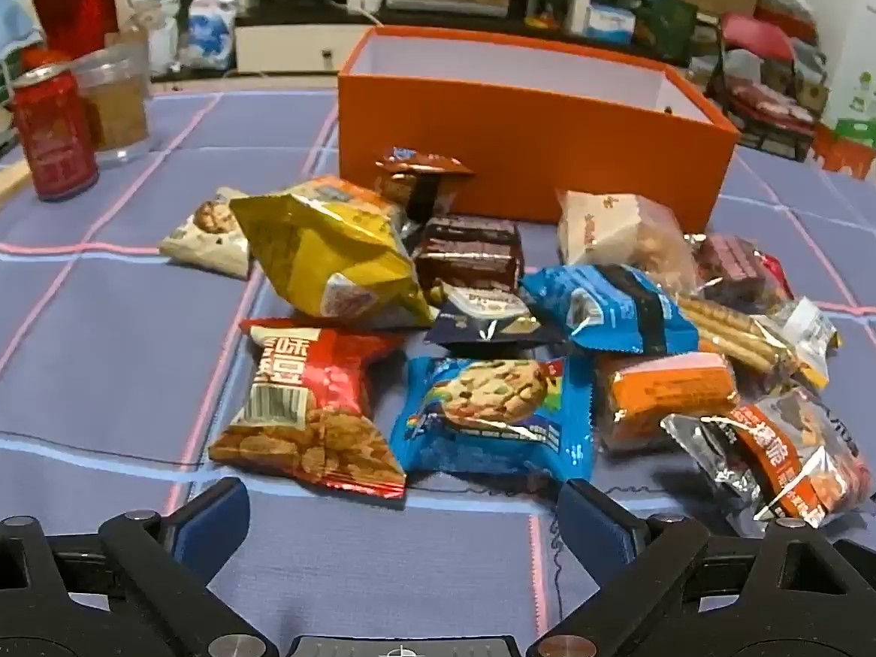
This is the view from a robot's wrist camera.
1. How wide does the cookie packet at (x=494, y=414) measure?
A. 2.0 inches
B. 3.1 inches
A
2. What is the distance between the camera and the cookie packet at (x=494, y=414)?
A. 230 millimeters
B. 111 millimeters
A
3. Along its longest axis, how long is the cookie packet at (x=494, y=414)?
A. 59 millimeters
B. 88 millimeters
B
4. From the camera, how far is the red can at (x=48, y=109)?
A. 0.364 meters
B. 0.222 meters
A
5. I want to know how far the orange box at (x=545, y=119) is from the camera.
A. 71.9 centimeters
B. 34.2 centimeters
B
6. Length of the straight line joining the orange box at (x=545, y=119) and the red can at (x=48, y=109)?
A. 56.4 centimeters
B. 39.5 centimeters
B
